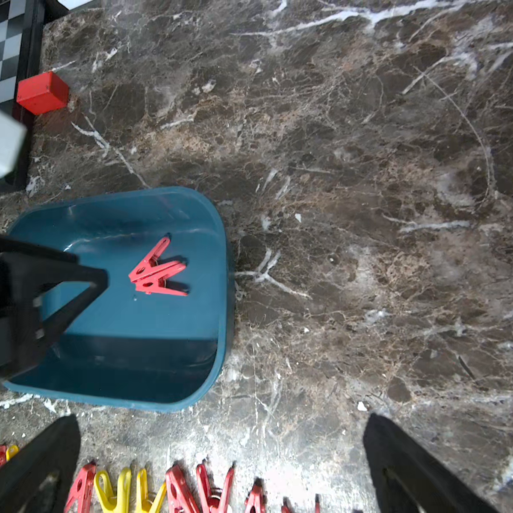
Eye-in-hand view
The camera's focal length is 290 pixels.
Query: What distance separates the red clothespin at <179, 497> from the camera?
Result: 10.0in
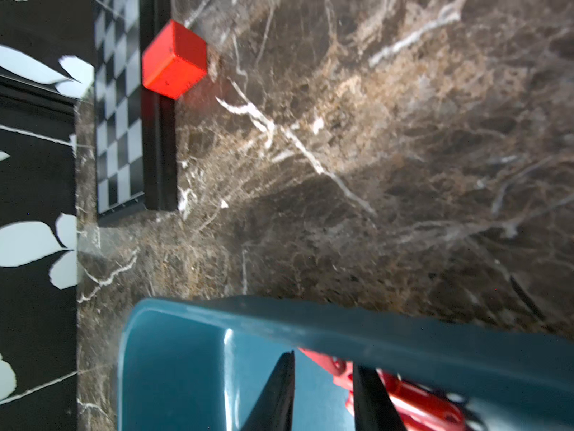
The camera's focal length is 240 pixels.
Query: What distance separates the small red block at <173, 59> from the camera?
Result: 7.6in
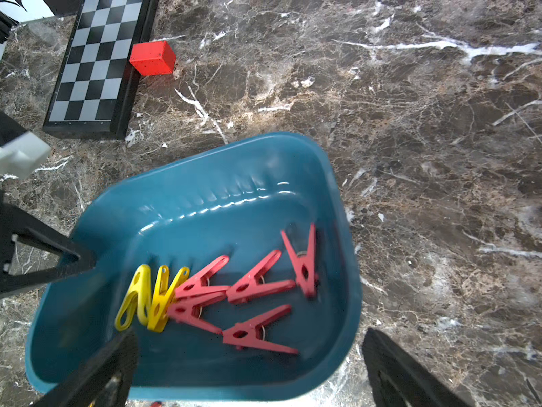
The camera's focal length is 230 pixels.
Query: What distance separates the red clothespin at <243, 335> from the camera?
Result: 7.6in
